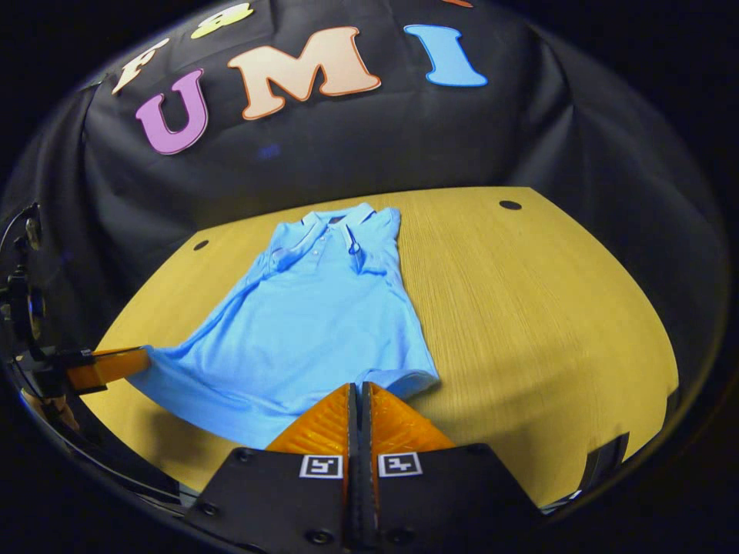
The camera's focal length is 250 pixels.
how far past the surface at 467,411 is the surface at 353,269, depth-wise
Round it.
19 centimeters farther.
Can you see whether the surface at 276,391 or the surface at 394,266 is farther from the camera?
That's the surface at 394,266.
